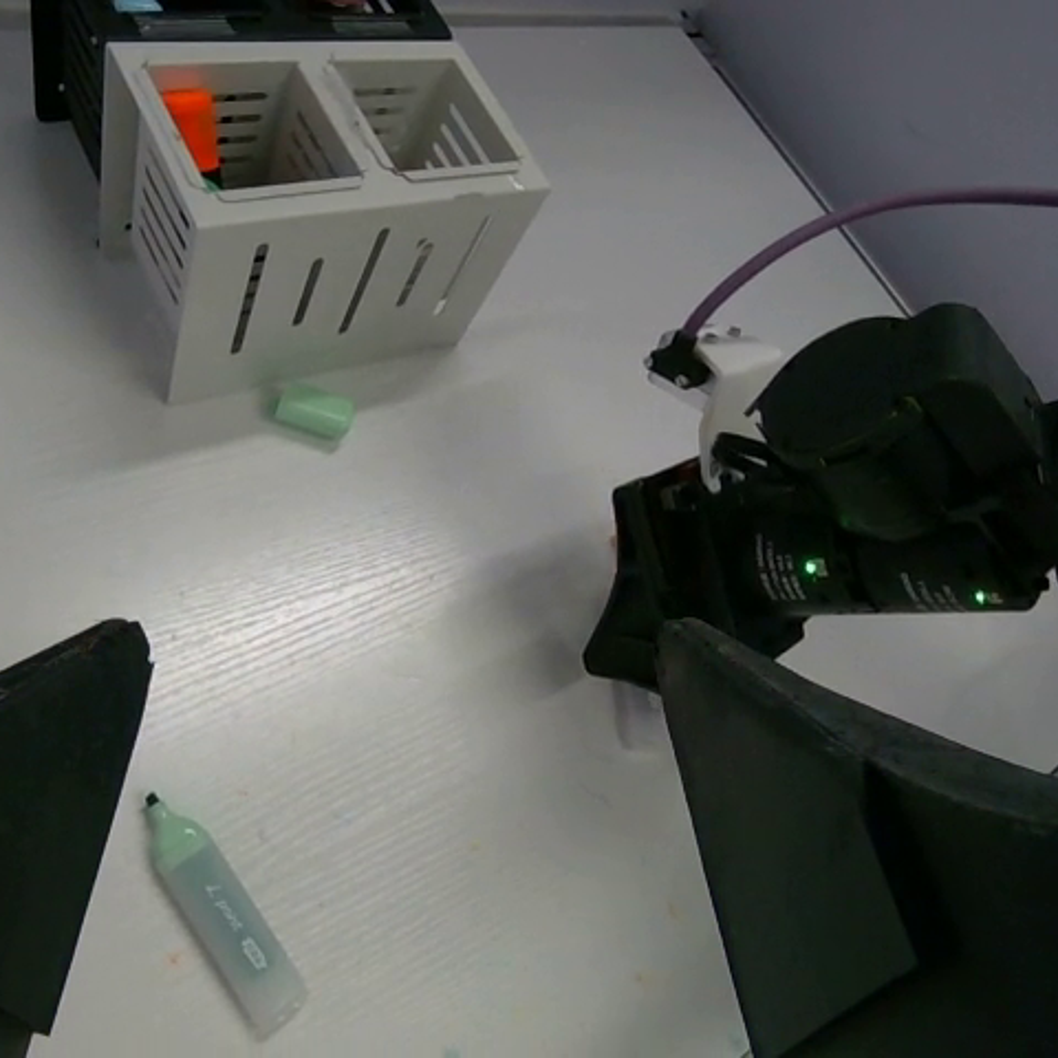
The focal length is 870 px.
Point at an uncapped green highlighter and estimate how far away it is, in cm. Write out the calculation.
Position in the image: (228, 924)
Opposite edges: (189, 927), (245, 892)
Span in pixels = √((245 − 189)² + (927 − 892)²) = 66 px
Actual span ≈ 2.5 cm
Depth = focal length × actual span / span in pixels = 870 × 2.5 / 66 = 33.0 cm
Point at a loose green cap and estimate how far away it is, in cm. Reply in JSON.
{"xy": [316, 413], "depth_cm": 45.7}
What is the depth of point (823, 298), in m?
0.704
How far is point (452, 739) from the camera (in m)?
0.420
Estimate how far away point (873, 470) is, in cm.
28.3
